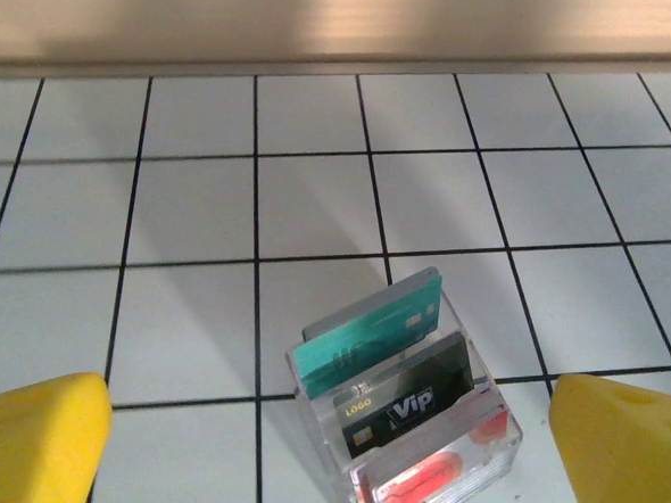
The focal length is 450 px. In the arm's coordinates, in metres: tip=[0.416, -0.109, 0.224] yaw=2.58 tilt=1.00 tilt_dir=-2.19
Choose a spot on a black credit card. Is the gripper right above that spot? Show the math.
Black credit card: pixel (378, 411)
Spot straight below the gripper: (298, 464)
Offset right in the picture ≈ 0.042 m
Offset up in the picture ≈ 0.023 m
Picture right, in the arm's axes = (cos(yaw), sin(yaw)) = (cos(2.58), sin(2.58)) = (-0.846, 0.533)
Picture up, in the arm's axes = (-sin(yaw), cos(yaw)) = (-0.533, -0.846)
Move = offset right × picture right + offset up × picture up = 0.042 × (-0.846, 0.533) + 0.023 × (-0.533, -0.846) = (-0.048, 0.003) m
Target = tip + move = (0.416, -0.109) + (-0.048, 0.003) = (0.368, -0.106) m
Length of the move = √((-0.048)² + 0.003²) = 0.048 m
Lined up (within 0.02 m)? 0.048 ≥ 0.02, so no
